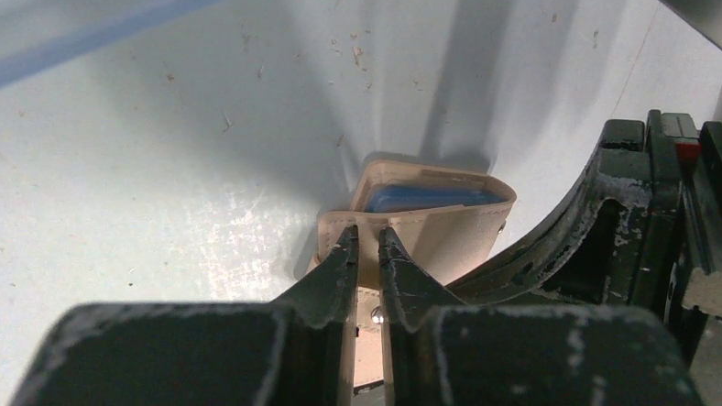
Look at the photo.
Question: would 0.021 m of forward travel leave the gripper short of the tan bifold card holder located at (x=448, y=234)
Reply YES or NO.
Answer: NO.

